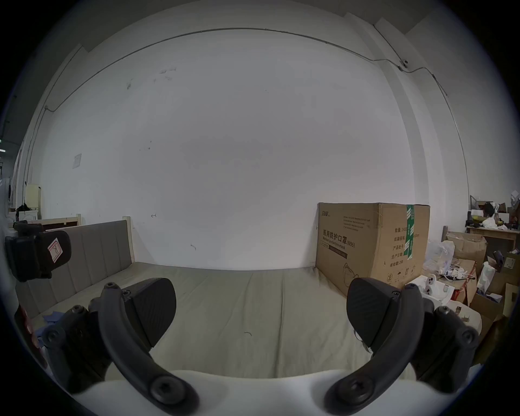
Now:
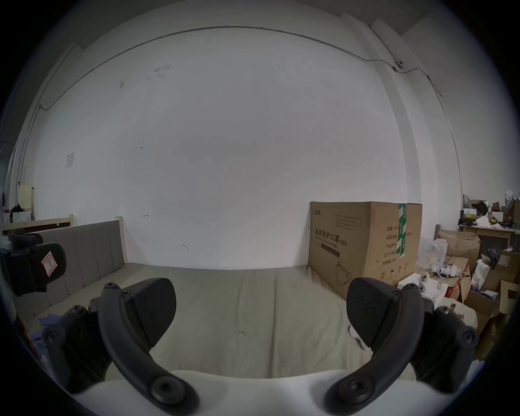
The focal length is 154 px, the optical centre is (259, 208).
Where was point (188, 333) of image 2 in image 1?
[194, 332]
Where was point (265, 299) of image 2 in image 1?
[272, 300]
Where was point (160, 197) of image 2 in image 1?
[168, 197]
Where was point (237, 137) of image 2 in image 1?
[244, 138]
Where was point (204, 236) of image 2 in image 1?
[212, 236]
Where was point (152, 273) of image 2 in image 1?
[157, 273]
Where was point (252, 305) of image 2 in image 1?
[258, 305]
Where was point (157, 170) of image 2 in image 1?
[165, 171]
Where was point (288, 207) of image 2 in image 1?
[296, 207]
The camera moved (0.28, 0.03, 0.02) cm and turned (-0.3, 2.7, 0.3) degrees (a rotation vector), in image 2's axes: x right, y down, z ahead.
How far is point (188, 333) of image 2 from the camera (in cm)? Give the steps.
In image 1: (194, 332)
Lens distortion: too large to triangulate
Depth ≈ 39.9 cm
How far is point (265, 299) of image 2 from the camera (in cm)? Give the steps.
In image 1: (272, 300)
Lens distortion: too large to triangulate
Depth ≈ 67.4 cm
